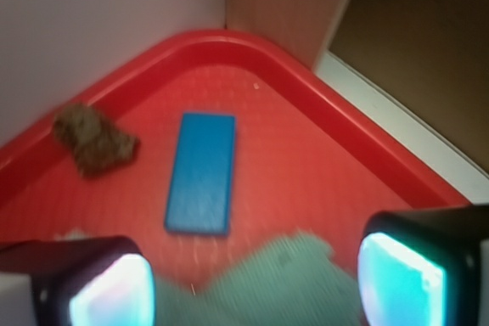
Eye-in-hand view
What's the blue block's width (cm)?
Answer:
2.9 cm.
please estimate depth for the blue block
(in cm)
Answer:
13.8 cm.
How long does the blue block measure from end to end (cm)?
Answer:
6.3 cm.
